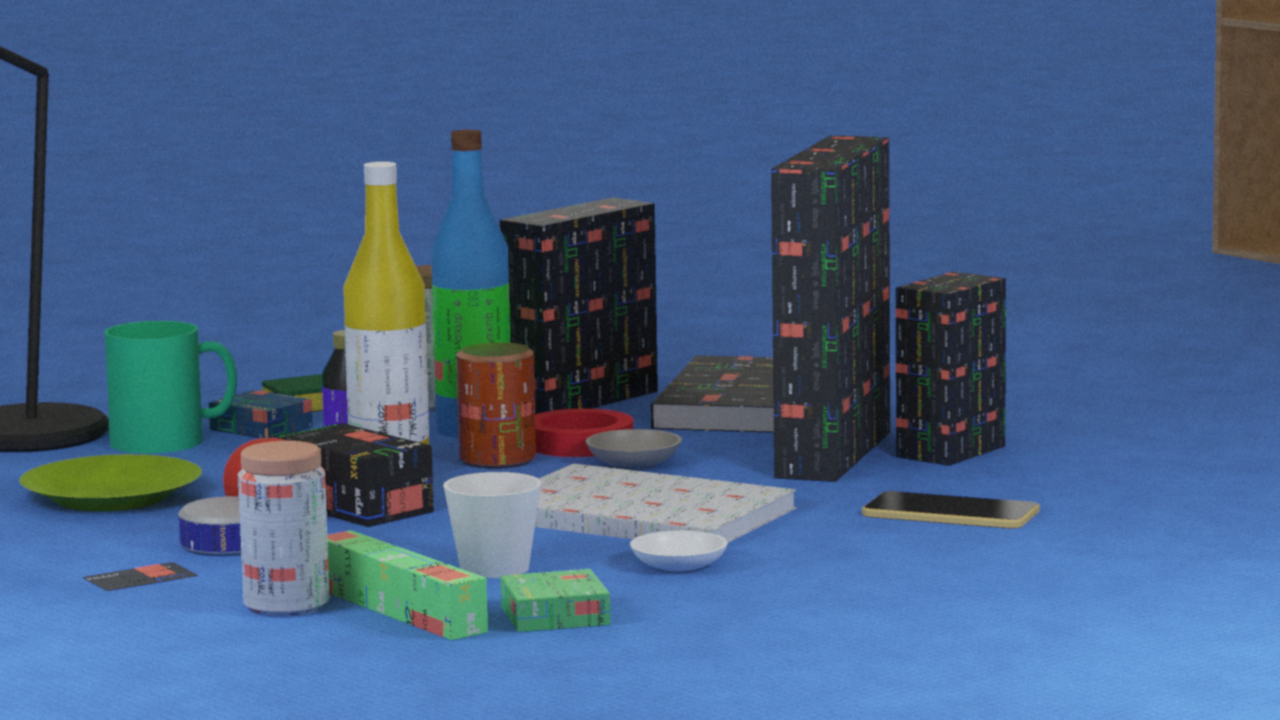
**Question:** What's the z-distance of the point at 825,673 from the camera?
A) 2.92 m
B) 1.58 m
C) 0.46 m
D) 0.86 m
**Answer:** A

**Question:** What's the z-distance of the book @ 654,503 from the camera?
A) 16.20 m
B) 1.55 m
C) 7.40 m
D) 3.38 m
**Answer:** D

**Question:** What's the z-distance of the plate @ 110,481 from the camera?
A) 5.16 m
B) 3.56 m
**Answer:** B

**Question:** What's the z-distance of the point at 829,474 from the camera?
A) 1.27 m
B) 5.86 m
C) 3.52 m
D) 2.12 m
**Answer:** C

**Question:** What's the z-distance of the bottle @ 466,276 from the camera?
A) 2.60 m
B) 3.69 m
**Answer:** B

**Question:** What's the z-distance of the box @ 830,306 from the camera?
A) 3.49 m
B) 1.87 m
**Answer:** A

